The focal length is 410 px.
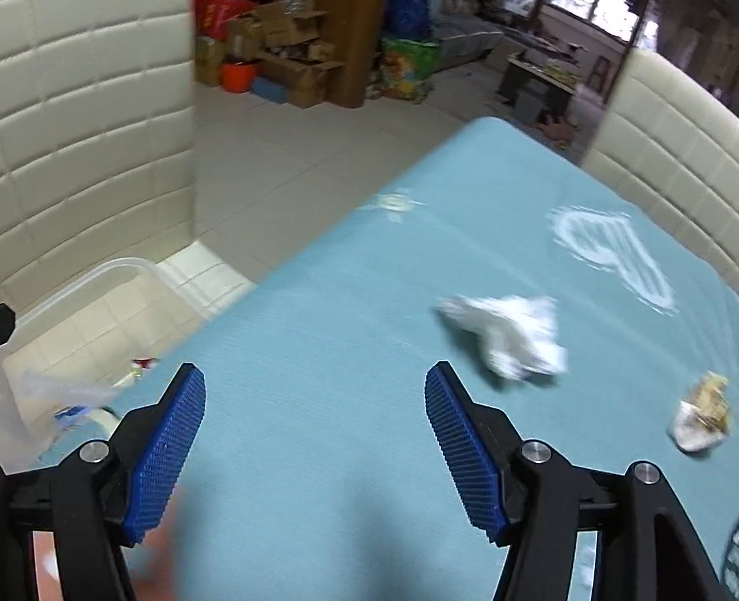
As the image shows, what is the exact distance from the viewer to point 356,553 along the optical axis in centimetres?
15.0

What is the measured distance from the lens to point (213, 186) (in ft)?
4.761

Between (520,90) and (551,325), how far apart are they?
308.1 centimetres

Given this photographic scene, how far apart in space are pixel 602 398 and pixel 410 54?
2479 millimetres

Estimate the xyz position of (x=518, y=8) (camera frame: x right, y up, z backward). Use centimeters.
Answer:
(220.7, 389.2, -429.6)

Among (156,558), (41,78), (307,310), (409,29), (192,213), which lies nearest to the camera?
(156,558)

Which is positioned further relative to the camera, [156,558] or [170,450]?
[156,558]

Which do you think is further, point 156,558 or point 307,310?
point 307,310

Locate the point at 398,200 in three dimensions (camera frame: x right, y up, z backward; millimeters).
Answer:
(24, 78, -315)

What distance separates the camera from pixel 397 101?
7.732ft

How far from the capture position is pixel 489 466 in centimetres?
7.8

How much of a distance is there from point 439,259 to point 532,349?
0.097 metres

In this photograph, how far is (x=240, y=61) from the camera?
1.915 m

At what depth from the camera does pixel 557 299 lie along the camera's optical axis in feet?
0.940

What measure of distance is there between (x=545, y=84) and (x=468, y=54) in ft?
3.487

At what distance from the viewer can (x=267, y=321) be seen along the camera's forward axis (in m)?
0.215

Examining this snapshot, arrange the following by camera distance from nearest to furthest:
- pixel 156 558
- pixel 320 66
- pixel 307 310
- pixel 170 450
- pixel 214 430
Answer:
pixel 170 450 < pixel 156 558 < pixel 214 430 < pixel 307 310 < pixel 320 66

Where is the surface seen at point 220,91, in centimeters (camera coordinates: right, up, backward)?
(-81.4, 117.9, -198.1)

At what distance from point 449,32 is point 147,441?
357.3 centimetres

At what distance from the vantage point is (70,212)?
15.74 inches

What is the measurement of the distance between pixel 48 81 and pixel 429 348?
44.5 cm

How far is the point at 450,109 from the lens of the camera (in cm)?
250.7
